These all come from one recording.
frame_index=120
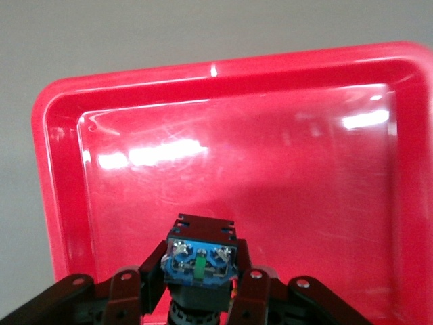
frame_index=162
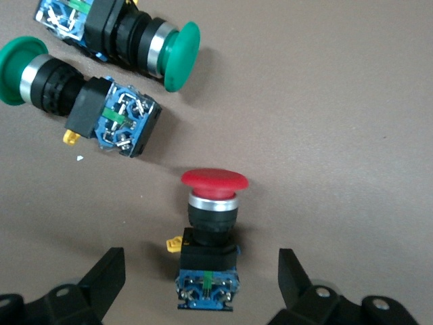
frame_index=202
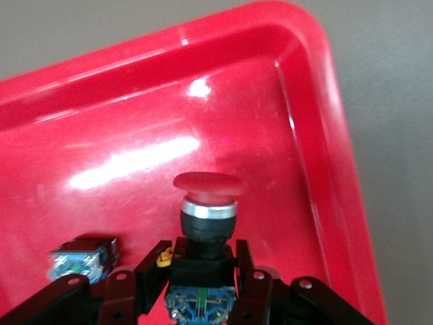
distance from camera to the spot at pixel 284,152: 7 inches
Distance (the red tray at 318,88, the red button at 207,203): 4 inches
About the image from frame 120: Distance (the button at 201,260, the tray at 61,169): 7 inches
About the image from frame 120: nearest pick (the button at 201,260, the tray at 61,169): the button
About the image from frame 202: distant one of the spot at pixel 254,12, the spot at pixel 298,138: the spot at pixel 298,138
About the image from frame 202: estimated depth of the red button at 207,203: 5 inches
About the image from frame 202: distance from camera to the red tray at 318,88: 6 inches
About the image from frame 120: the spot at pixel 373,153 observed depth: 9 inches
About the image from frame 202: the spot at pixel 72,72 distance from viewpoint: 6 inches
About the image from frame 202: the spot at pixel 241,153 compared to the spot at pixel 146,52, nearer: the spot at pixel 146,52
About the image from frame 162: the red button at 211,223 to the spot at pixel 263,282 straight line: 3 inches
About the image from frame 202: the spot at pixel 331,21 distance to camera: 7 inches
